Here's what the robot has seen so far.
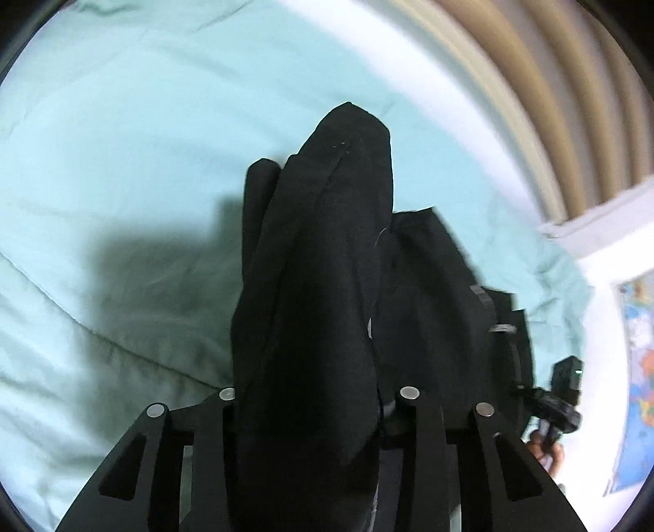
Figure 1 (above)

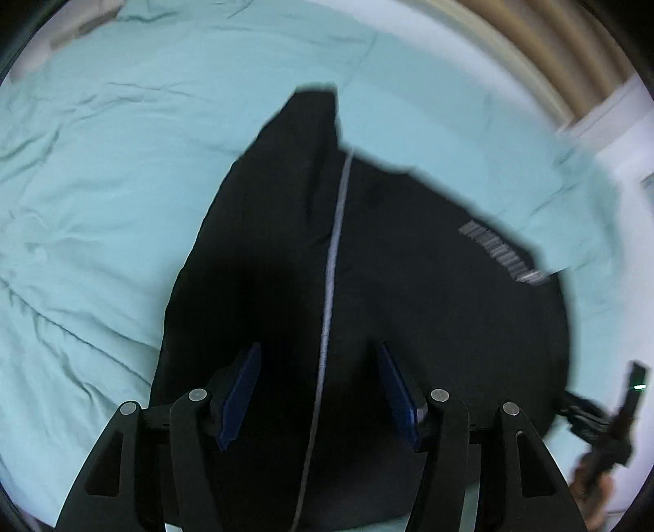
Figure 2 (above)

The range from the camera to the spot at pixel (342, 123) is 288 mm.
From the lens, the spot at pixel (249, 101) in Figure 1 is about 186 mm away.
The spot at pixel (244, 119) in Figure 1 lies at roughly 182 mm from the camera.
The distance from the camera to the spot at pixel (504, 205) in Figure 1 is 461 mm.
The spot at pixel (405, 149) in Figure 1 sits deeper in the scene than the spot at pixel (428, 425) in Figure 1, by 258 mm.
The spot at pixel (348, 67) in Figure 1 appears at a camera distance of 275 mm.
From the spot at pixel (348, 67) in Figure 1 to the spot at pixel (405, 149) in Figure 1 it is 155 mm.
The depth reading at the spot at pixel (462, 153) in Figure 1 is 401 mm.
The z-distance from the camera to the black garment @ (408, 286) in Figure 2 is 143 mm.
